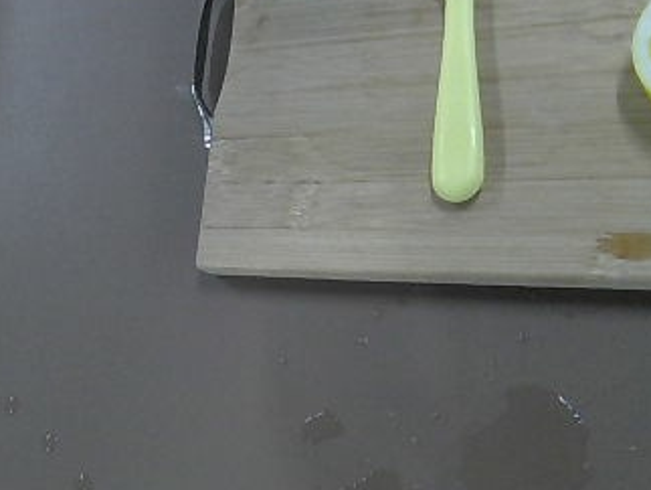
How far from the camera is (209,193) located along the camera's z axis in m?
0.46

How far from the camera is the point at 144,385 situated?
0.46 metres

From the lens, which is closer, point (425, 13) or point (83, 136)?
point (425, 13)

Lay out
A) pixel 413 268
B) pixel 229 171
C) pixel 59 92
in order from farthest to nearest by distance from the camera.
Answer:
pixel 59 92
pixel 229 171
pixel 413 268

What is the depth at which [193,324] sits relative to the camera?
461mm

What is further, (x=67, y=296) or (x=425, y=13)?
(x=67, y=296)

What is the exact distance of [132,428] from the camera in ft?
1.51

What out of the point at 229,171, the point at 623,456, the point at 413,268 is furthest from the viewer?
the point at 229,171

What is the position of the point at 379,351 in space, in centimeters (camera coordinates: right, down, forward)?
(2.4, 4.8, 42.5)

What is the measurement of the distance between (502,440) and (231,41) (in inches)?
9.46

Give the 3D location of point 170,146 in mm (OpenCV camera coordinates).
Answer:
(-81, -52, 490)

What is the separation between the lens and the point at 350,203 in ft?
1.40

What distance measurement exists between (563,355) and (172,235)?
0.20 meters

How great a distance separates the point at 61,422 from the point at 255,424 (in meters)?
0.11

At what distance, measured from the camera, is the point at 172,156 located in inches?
19.22

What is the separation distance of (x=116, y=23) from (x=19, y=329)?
17.9 centimetres

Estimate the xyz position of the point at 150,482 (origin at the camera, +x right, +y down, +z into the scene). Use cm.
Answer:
(-8.6, 11.7, 45.0)

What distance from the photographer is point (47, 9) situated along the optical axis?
543 millimetres

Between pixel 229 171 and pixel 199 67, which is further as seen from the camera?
pixel 199 67

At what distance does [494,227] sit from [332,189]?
0.247ft

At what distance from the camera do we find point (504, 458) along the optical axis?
39.5cm

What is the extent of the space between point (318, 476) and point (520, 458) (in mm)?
89

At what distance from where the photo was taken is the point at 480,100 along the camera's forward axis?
412mm
